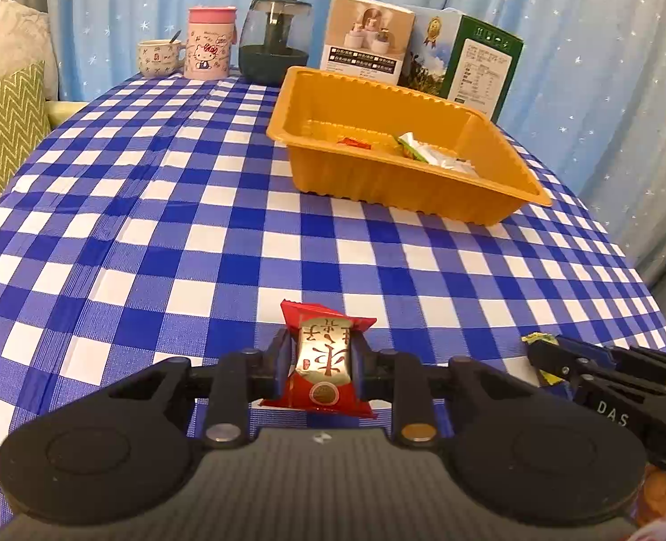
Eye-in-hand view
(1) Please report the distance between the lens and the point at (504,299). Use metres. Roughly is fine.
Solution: Approximately 0.25 metres.
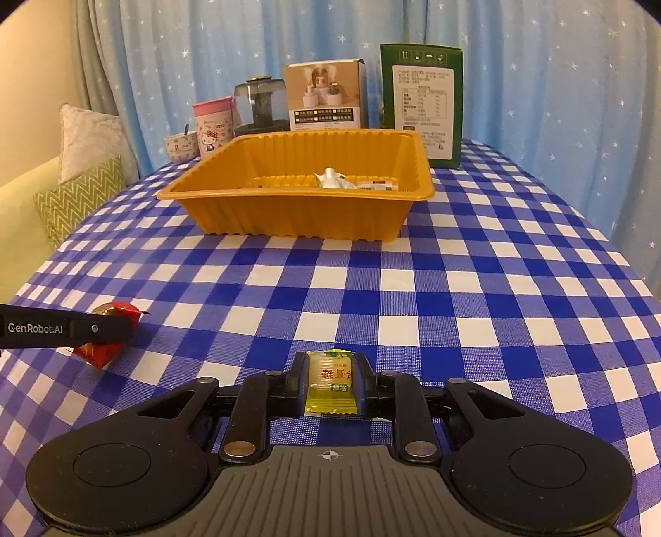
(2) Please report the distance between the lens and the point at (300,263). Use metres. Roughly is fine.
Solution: Approximately 0.27 metres.
